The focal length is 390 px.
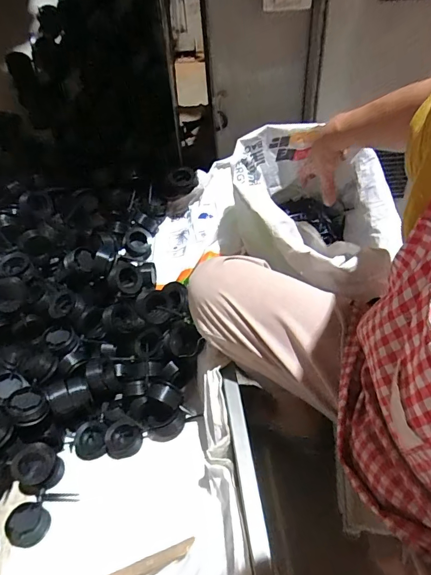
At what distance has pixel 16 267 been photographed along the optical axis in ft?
2.586

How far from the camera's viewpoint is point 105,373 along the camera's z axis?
0.711 m

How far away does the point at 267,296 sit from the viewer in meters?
0.510

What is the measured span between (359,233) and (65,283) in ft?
1.870

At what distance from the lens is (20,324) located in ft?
2.385

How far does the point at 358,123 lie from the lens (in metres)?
0.539

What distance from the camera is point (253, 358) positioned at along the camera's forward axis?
53.8cm

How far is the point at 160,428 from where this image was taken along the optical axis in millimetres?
655

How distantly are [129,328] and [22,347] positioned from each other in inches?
7.85

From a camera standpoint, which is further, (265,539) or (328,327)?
(328,327)

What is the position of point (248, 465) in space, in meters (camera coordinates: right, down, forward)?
(0.043, 0.232, 0.491)

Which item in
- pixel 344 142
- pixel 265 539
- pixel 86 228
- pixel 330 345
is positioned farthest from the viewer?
pixel 86 228

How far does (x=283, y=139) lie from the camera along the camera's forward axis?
30.36 inches

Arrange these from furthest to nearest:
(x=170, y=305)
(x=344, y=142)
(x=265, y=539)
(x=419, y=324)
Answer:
(x=170, y=305) > (x=344, y=142) > (x=265, y=539) > (x=419, y=324)

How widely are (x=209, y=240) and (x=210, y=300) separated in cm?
32.7

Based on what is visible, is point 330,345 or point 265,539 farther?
point 330,345

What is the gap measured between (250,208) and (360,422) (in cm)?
39.5

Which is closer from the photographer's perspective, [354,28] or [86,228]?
[354,28]

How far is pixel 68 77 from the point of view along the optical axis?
1071mm

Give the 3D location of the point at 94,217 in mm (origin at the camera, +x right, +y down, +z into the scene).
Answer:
(-263, -151, 882)

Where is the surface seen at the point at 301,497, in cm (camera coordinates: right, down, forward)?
(15.9, 38.6, 68.5)

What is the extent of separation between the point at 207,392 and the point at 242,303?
0.548 ft

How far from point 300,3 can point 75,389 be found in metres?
0.801
